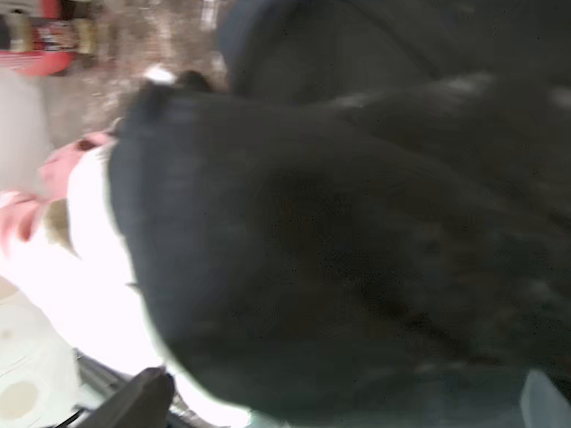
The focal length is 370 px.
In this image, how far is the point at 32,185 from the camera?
2.646 ft

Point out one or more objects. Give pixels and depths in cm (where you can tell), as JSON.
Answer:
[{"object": "off-white cap", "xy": [89, 281], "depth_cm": 26.6}, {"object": "pink cap", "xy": [12, 223], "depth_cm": 39.4}, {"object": "black caps", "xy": [452, 217]}]

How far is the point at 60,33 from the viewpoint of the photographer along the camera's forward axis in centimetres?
48.0

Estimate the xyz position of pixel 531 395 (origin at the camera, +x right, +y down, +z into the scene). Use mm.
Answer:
(62, 43, 89)

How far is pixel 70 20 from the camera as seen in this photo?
0.522m

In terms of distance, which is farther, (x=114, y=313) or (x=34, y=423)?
(x=34, y=423)

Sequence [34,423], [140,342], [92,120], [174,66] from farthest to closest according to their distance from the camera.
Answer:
[34,423]
[92,120]
[174,66]
[140,342]

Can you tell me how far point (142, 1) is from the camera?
39.2 centimetres

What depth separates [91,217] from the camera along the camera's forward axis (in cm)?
25.6

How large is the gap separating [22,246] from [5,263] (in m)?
0.050

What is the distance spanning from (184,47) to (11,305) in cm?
65.9

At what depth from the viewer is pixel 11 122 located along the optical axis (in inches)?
30.99

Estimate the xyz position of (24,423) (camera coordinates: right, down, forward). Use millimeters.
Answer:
(-456, 344, 805)

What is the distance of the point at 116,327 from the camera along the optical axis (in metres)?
0.270

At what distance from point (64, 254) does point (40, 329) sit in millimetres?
653

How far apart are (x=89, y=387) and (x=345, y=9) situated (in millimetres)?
828

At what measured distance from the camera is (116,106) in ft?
1.592

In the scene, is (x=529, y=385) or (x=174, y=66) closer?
(x=529, y=385)
